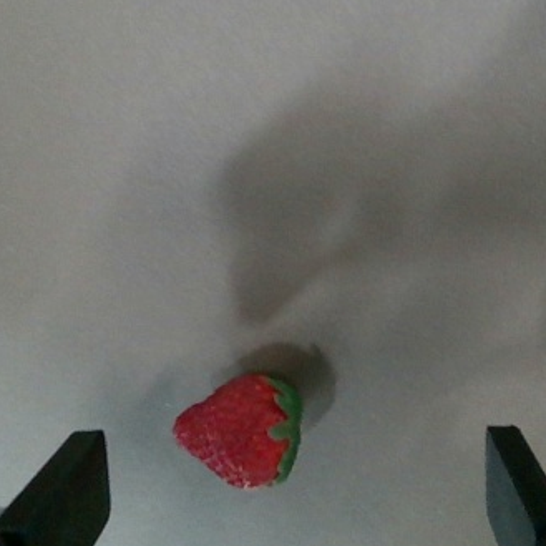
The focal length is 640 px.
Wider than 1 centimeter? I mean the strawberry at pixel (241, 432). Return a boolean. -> True
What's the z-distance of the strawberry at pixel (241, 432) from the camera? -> About 18.0 centimeters.
